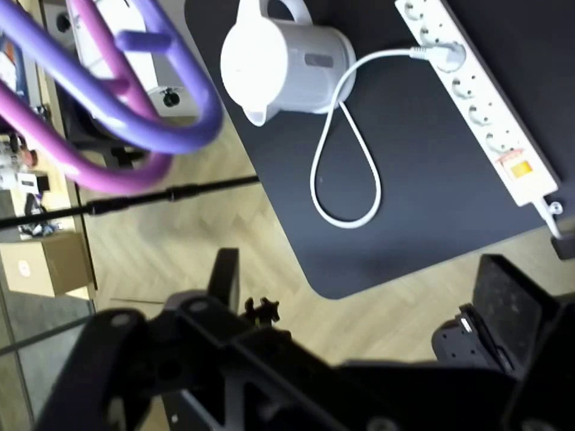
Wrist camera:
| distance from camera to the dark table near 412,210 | 68.9 cm. |
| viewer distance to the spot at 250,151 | 86.8 cm. |
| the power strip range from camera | 57.7 cm. |
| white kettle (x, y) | 304,66 |
